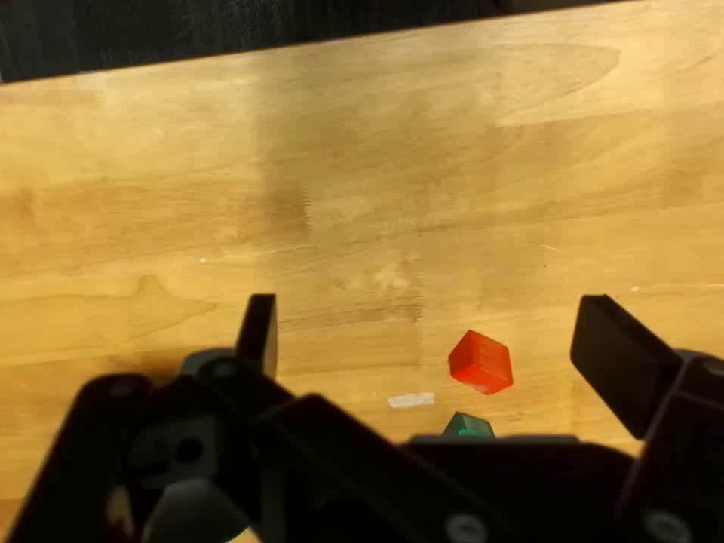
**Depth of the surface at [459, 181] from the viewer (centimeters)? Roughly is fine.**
42

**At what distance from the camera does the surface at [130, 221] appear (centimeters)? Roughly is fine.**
42

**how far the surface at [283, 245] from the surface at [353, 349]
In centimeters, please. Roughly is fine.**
11

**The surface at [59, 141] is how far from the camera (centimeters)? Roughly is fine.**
39

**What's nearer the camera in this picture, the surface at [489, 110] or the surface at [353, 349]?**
surface at [489, 110]

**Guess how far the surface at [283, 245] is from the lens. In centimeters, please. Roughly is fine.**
43

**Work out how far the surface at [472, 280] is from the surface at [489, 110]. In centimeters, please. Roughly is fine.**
13

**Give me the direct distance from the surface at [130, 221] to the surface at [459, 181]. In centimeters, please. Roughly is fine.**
25

